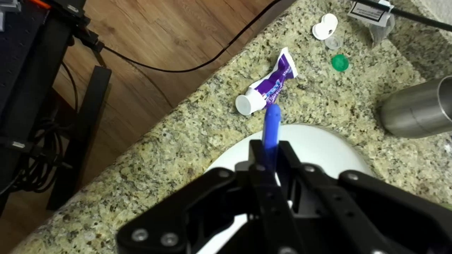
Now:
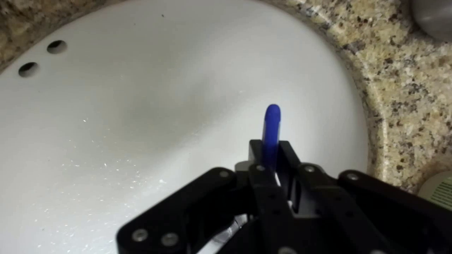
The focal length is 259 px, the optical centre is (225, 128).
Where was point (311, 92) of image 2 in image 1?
[344, 169]
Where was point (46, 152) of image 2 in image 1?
hidden
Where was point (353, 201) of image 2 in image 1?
on the gripper
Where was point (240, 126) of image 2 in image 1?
hidden
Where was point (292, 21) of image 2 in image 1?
[329, 135]
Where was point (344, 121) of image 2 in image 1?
hidden
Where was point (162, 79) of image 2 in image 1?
hidden
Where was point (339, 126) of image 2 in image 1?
hidden
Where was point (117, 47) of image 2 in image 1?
hidden
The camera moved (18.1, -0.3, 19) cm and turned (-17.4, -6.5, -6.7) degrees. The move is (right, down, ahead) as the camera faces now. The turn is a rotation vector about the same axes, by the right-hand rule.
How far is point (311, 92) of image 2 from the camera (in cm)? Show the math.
Match in image 1: (344, 169)
Lens distortion: small
Corrected for the turn = (344, 169) rotated by (17.4, 6.5, 6.7) degrees = (379, 106)
Parallax in x = 379 − 311 = 68 px
Pixels from centre = 379 − 225 = 154 px
Depth = (focal length × move right − pixels from centre × move ahead) ÷ parallax = (259 × 18.1 − 154 × 19) ÷ 68 = (4687.9 − 2926) ÷ 68 = 1761.9 ÷ 68 = 25.9 cm
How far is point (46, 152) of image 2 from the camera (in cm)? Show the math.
Match in image 1: hidden, so can't triangulate
Depth by eye ≈ 23.9 cm
